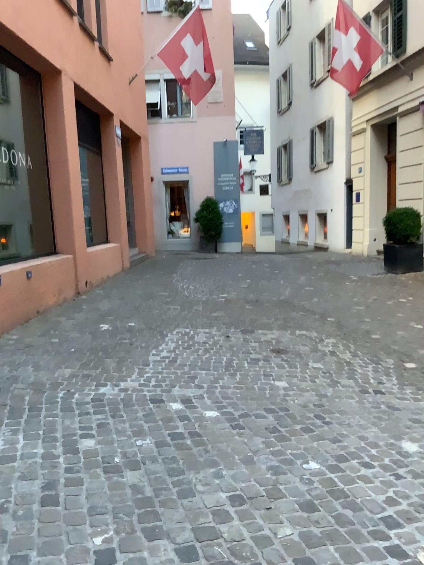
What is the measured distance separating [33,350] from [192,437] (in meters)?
2.10

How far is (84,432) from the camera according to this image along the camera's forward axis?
2.70 meters

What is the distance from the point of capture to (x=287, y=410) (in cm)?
319

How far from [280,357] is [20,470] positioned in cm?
261

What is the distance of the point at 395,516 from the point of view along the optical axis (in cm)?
209

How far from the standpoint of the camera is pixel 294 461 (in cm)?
252

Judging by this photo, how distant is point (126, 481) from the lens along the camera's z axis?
2242 millimetres

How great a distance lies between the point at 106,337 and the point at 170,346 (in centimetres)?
69

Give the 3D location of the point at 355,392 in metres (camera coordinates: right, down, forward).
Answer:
(1.10, 0.89, 3.58)

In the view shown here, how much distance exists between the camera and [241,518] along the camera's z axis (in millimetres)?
2014

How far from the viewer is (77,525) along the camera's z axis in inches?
75.0

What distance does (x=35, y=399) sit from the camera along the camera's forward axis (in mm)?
3141

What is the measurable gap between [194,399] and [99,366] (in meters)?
0.99

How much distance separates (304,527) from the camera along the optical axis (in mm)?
1985

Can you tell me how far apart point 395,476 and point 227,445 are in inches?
35.1

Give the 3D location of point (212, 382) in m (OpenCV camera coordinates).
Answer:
(0.01, 0.83, 3.68)

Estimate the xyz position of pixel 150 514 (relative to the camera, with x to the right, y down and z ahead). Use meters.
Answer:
(-0.26, 1.02, 2.01)
